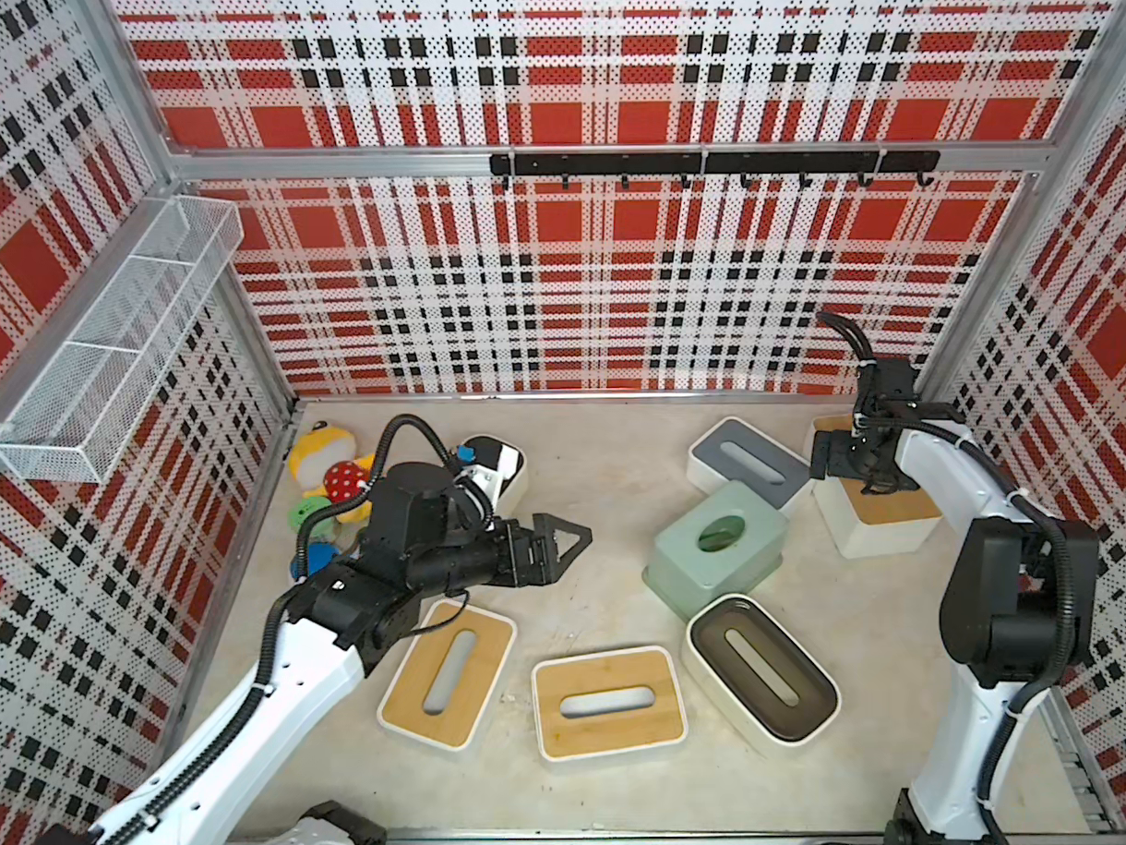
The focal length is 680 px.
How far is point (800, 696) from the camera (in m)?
0.823
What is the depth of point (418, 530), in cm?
57.1
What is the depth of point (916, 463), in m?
0.692
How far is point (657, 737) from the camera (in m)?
0.797
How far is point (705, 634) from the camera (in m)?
0.875
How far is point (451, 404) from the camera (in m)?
1.293
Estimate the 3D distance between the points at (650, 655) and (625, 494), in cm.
31.1
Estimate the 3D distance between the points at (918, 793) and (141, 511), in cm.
96.0
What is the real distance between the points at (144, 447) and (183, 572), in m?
0.192
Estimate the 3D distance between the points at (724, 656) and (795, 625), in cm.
15.3
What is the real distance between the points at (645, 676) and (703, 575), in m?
0.152
